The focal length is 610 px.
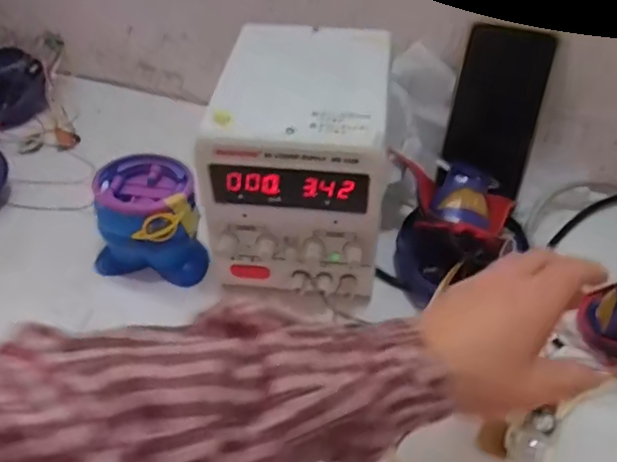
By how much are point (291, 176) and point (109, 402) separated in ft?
0.736

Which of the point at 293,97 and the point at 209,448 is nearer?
the point at 209,448

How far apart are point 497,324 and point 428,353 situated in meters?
0.039

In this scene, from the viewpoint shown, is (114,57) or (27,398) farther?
(114,57)

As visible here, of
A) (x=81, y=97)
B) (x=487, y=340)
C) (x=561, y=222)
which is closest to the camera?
(x=487, y=340)

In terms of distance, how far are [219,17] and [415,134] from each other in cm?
23.7

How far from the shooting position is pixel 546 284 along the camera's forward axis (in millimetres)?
316

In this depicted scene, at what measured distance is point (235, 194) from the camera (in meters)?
0.428

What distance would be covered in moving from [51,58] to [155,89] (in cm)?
12.2

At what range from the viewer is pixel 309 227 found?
1.452 ft

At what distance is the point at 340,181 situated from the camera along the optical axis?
40.9cm

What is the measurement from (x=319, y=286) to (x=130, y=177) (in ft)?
0.601

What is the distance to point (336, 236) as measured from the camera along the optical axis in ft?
1.461

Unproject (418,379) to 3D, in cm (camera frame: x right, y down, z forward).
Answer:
(4.9, 6.7, 27.2)

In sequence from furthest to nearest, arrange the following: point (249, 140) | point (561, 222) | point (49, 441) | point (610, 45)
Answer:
point (561, 222) > point (610, 45) > point (249, 140) > point (49, 441)

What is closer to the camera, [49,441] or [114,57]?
[49,441]

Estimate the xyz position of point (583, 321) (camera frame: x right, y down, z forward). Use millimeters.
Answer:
(211, 70, 464)

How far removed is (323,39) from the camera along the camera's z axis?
49.8 cm

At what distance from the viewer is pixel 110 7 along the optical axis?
675 millimetres

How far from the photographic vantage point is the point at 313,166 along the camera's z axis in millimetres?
401

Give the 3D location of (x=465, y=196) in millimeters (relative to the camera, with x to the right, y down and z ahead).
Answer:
(125, -27, 480)

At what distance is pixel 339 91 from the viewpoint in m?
0.443

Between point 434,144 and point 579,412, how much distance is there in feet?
0.848
